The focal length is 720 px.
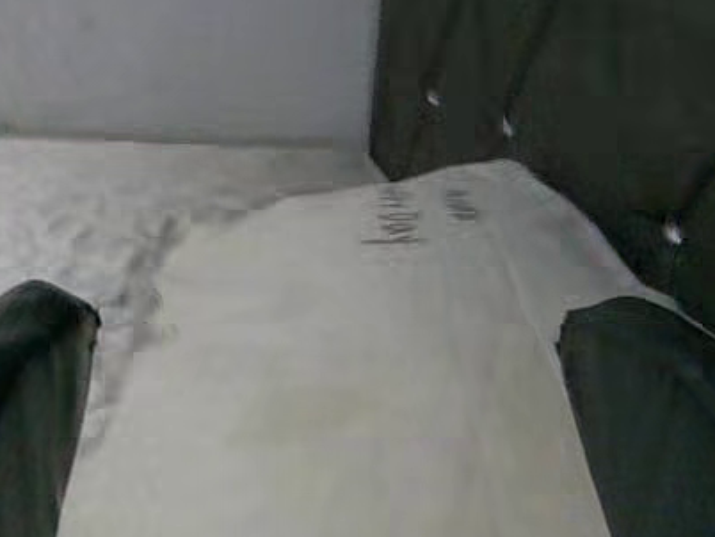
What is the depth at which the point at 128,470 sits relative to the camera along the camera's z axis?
289 mm

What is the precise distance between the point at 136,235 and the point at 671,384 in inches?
33.32

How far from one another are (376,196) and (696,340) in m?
0.416

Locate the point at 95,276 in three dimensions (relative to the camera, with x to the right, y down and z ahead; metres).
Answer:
(-0.277, 0.008, 0.739)

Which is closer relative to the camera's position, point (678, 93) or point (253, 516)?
point (253, 516)

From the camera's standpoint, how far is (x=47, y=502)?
7.9cm

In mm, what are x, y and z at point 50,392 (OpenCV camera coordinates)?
(-35, 14, 79)

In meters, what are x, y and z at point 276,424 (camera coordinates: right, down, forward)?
(-0.031, 0.060, 0.274)

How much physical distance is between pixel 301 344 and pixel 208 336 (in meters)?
0.065

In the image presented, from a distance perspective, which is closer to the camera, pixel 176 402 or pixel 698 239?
pixel 176 402

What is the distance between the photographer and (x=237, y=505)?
24.3cm

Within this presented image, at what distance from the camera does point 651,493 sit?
8.5 cm

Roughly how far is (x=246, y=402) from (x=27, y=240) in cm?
62.8

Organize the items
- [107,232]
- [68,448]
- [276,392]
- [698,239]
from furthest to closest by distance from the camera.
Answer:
[107,232] → [698,239] → [276,392] → [68,448]

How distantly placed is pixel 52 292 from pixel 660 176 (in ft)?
1.437

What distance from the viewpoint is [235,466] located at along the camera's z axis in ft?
0.854

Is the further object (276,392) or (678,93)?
(678,93)

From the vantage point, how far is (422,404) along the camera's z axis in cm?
26.5

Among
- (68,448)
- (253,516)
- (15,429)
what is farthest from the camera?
(253,516)

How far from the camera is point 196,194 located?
3.488 feet

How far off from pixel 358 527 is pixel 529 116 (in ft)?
1.652

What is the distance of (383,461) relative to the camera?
9.63 inches

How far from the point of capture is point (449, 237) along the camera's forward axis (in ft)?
1.321
